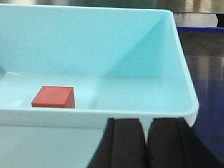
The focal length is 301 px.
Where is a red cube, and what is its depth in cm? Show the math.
Location: (53, 97)
Edge pixels: (35, 96), (74, 97)
Apparent size = sqrt((74 - 35)**2 + (97 - 96)**2) = 39 px
True size ~ 4.1 cm
Distance from the camera = focal length * true size / apparent size = 301 * 4.1 / 39 = 31.6 cm
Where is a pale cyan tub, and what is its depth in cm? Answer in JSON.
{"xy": [10, 164], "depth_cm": 21.6}
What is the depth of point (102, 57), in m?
0.43
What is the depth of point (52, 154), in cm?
21.2
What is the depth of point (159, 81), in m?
0.42
